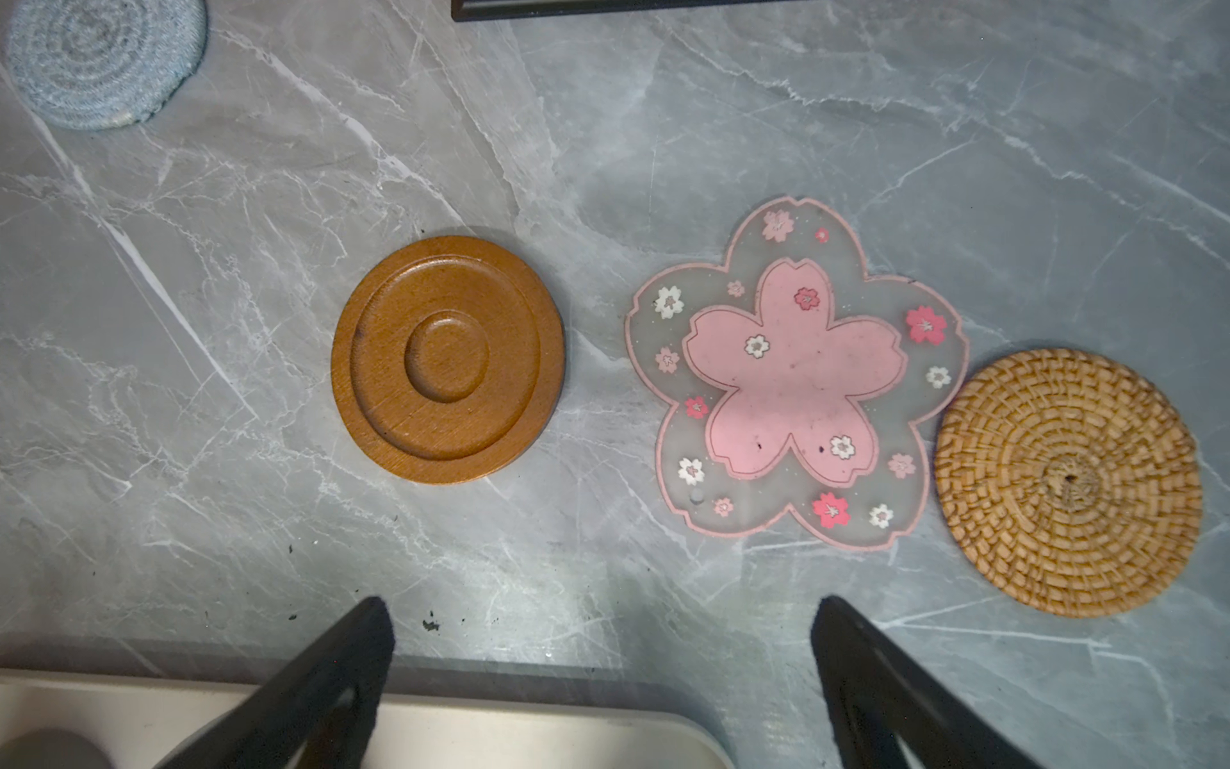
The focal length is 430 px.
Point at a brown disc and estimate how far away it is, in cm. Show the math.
Location: (450, 332)
Edge pixels: (447, 236), (447, 483)
Size in the image = 483 - 236 = 247 px
Real size: about 10.8 cm
Distance = focal length * real size / size in the image = 430 * 10.8 / 247 = 18.8 cm
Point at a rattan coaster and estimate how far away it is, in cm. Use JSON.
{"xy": [1065, 455], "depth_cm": 18.9}
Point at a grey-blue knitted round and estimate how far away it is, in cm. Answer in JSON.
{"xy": [100, 57], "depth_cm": 23.1}
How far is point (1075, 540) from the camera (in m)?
0.185
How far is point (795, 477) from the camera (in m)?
0.197
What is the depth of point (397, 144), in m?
0.225
